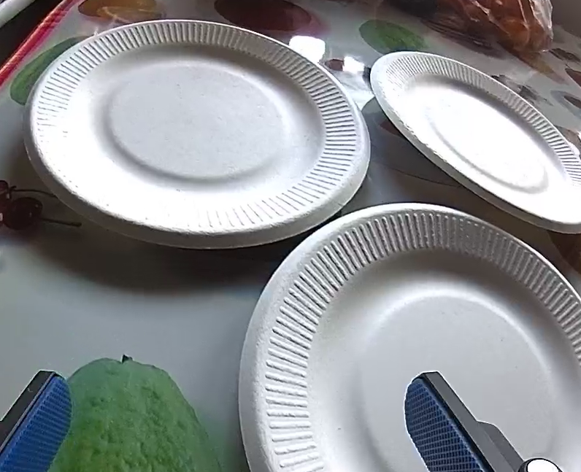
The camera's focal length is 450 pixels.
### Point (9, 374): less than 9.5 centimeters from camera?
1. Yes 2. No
2

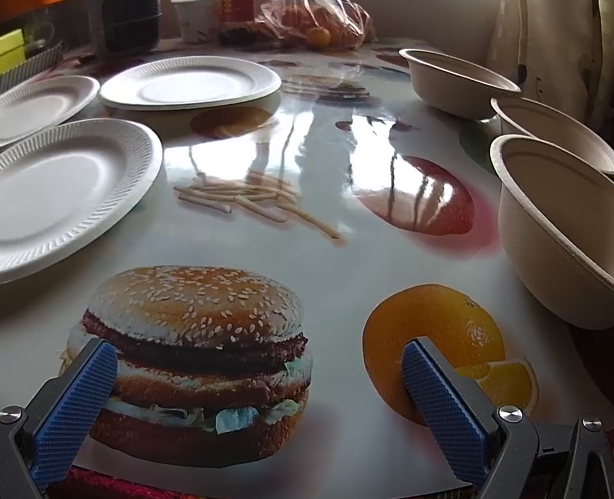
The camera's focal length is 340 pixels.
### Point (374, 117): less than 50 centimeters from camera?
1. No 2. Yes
2

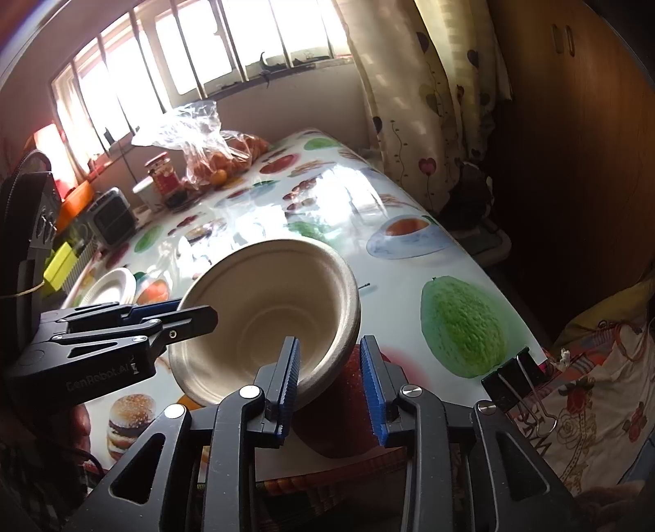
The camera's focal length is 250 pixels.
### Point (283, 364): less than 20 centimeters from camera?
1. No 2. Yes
2

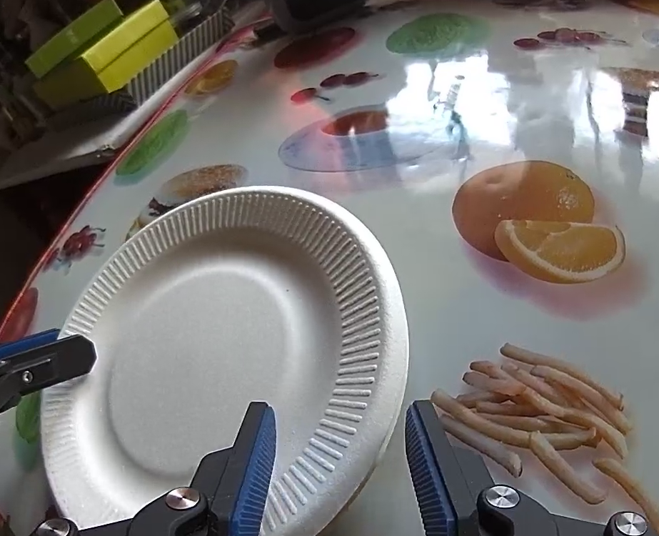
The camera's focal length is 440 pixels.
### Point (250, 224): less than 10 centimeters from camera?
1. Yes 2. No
2

